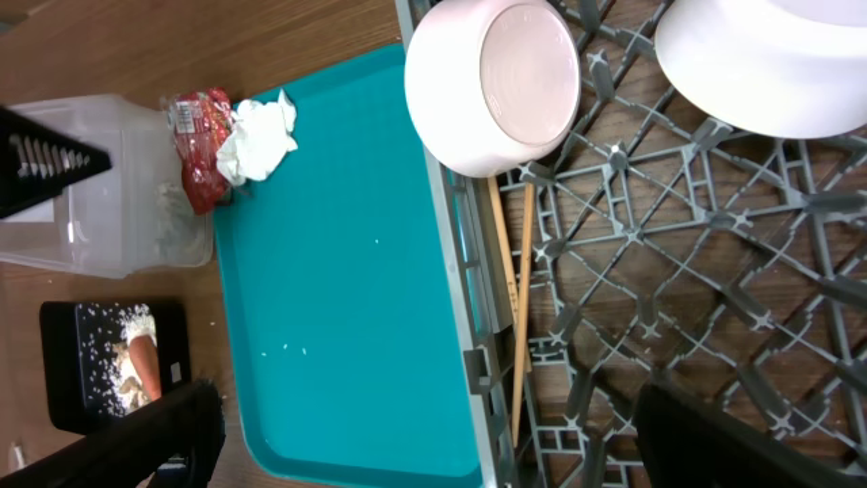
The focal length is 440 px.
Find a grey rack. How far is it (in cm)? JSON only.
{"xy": [699, 214], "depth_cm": 30.0}
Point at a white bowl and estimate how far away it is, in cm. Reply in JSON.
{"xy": [492, 80], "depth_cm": 24.2}
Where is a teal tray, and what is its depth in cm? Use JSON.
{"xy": [354, 397], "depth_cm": 44.4}
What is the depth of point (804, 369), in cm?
28.4
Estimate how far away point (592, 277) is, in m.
0.336
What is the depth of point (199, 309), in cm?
54.3
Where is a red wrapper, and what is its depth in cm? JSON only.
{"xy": [199, 109], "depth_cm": 47.0}
